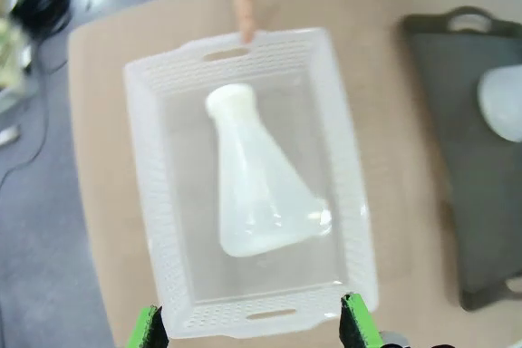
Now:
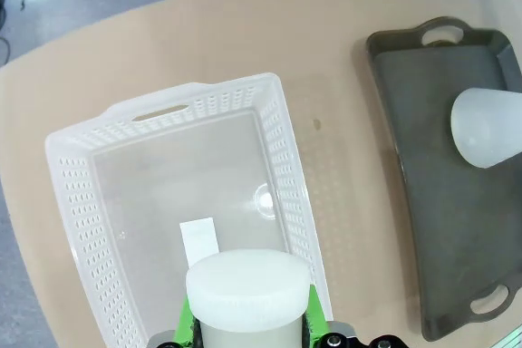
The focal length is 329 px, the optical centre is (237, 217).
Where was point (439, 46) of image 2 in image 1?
[469, 33]
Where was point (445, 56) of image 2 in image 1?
[475, 43]
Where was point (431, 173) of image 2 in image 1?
[464, 142]
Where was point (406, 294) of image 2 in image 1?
[441, 258]
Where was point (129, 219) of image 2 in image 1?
[187, 153]
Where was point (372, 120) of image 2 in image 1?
[410, 89]
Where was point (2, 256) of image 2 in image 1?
[46, 234]
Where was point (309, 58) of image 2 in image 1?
[354, 33]
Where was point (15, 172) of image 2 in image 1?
[87, 108]
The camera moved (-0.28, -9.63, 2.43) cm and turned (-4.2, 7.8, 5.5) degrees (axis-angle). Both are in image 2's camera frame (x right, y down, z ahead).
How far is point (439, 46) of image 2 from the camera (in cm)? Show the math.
In image 1: (469, 33)
Lens distortion: too large to triangulate
Estimated depth ~ 33.3 cm
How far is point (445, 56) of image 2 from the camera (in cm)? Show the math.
In image 1: (475, 43)
Lens distortion: too large to triangulate
Estimated depth ~ 33.5 cm
